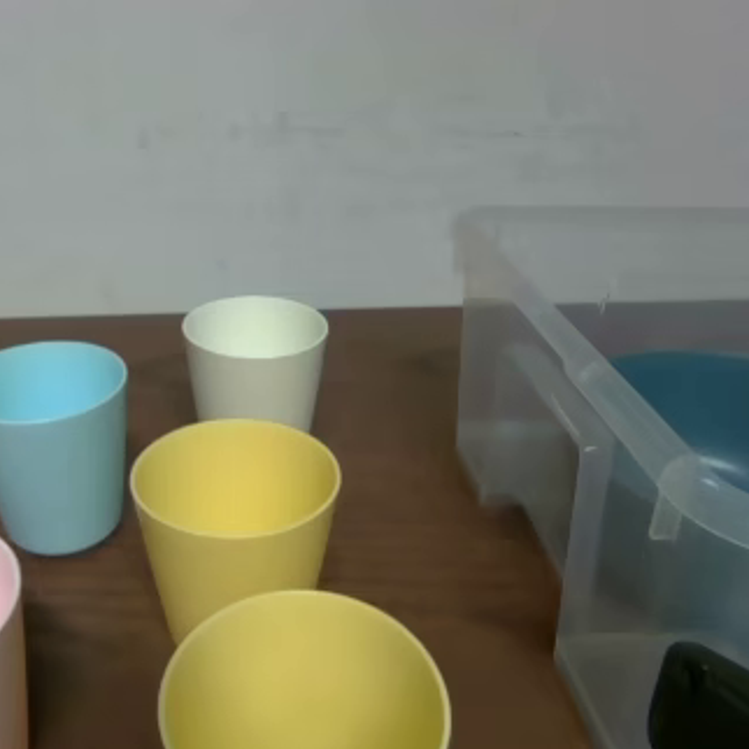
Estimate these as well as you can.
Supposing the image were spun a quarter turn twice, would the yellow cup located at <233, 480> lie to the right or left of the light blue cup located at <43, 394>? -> Left.
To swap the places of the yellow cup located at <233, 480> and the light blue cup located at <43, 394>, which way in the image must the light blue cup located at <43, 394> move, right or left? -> Right.
